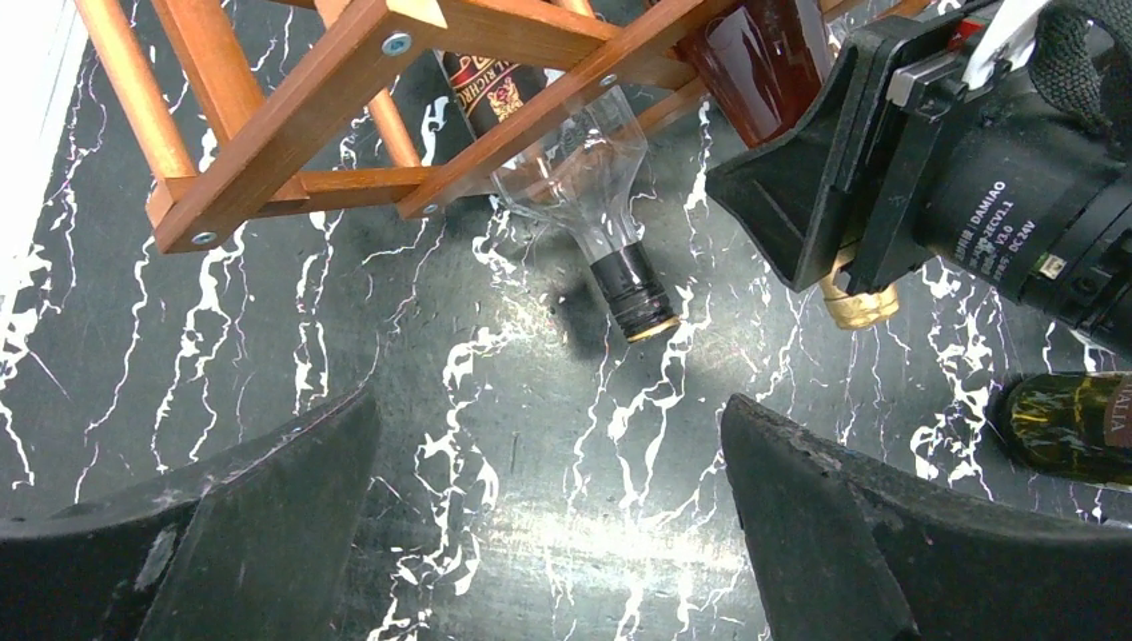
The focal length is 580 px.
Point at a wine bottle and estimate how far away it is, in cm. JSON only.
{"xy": [563, 183], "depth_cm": 26.8}
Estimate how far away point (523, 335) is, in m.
0.361
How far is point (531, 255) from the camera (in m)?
0.366
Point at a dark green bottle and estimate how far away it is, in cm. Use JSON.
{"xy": [1067, 410], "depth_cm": 36.3}
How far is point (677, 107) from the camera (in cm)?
29.6
